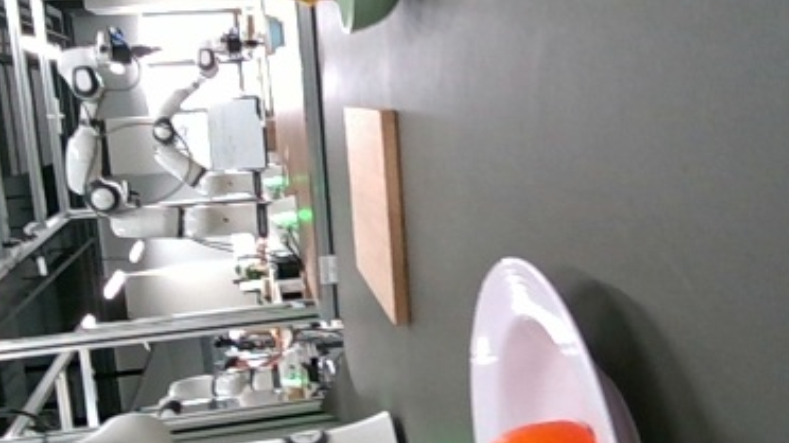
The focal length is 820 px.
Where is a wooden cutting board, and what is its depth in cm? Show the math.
Position in the image: (374, 128)
Opposite edges: (370, 109), (383, 308)
Size in the image = √((383 − 370)² + (308 − 109)²) = 199 px
Real size ≈ 23.5 cm
Depth = focal length × real size ÷ size in the image = 820 × 23.5 ÷ 199 = 96.8 cm
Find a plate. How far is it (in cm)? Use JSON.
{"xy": [533, 374], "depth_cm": 45.4}
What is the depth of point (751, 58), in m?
0.257
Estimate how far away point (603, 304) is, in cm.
39.0
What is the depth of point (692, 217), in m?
0.303
